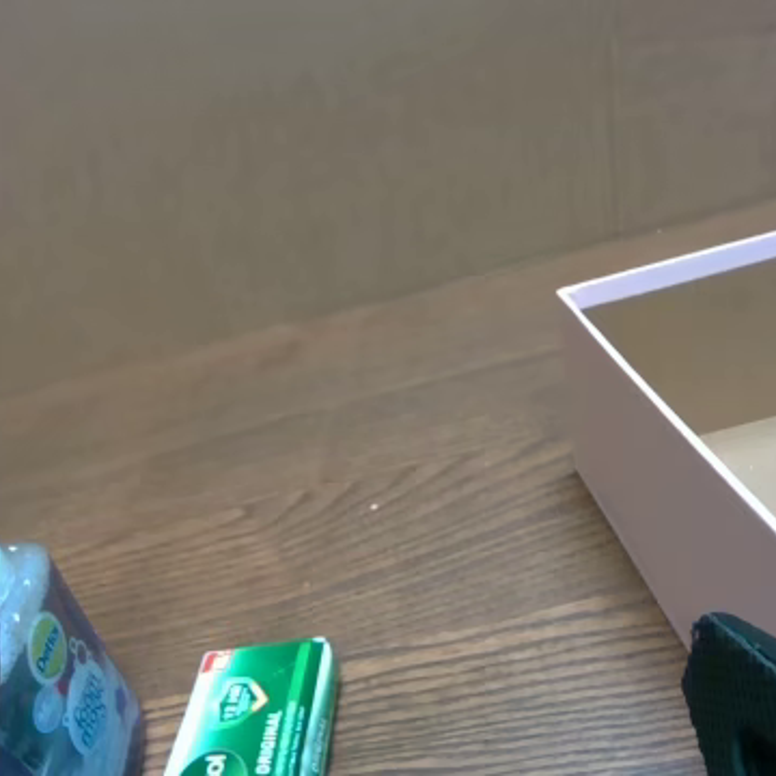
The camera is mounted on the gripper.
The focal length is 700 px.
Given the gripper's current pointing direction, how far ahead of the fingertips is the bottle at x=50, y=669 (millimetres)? Close to 96mm.
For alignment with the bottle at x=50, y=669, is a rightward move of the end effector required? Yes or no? no
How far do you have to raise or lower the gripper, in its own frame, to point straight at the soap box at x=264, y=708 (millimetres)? Moving 145mm down aligns it.
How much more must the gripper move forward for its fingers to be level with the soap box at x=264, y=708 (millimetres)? 108mm or so.
